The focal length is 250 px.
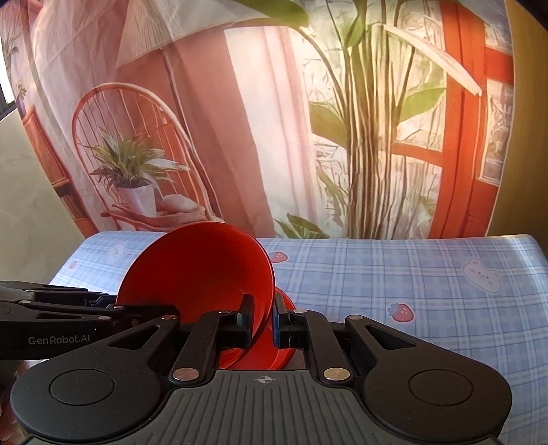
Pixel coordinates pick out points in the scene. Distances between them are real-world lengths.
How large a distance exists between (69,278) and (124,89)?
1.323 ft

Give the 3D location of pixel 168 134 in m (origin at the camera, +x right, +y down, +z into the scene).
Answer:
(-0.178, -0.193, 0.420)

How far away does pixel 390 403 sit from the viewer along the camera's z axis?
43 millimetres

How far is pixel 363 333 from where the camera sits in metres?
0.08

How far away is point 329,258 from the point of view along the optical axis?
344mm

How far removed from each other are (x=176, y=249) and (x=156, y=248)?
0.047ft

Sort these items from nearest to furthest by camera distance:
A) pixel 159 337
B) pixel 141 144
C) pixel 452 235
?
pixel 159 337
pixel 452 235
pixel 141 144

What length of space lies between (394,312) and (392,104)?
10.16 inches

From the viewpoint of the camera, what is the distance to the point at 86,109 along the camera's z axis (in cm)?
42.7

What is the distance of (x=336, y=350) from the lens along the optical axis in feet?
0.22

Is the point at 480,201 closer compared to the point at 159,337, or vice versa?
the point at 159,337

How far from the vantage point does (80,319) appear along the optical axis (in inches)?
3.90

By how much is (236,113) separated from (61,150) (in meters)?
0.63

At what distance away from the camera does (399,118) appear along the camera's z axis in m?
0.28

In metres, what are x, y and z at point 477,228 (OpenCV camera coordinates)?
(0.340, -0.018, 0.311)

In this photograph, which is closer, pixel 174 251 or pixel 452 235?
pixel 174 251

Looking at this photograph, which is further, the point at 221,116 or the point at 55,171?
the point at 55,171

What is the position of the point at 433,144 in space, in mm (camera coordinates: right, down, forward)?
(229, -131, 280)

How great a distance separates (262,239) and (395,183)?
0.23 metres

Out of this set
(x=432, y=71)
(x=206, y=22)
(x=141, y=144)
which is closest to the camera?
(x=432, y=71)

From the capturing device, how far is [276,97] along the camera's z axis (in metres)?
0.32

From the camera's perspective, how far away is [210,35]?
272 mm

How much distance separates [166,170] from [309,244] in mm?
321
